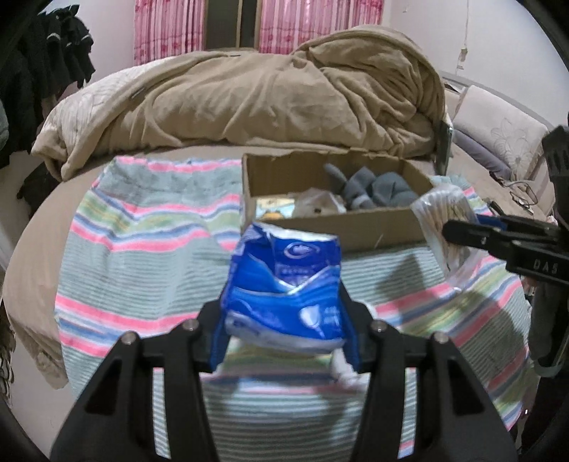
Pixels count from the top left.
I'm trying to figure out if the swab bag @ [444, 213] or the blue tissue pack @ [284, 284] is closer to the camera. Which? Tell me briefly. The blue tissue pack is closer.
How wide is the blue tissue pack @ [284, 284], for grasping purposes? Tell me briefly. roughly 2.0 inches
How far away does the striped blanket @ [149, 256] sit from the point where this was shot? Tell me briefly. Estimated at 8.7 inches.
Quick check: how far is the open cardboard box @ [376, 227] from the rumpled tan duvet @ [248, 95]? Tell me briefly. The distance is about 16.0 inches.
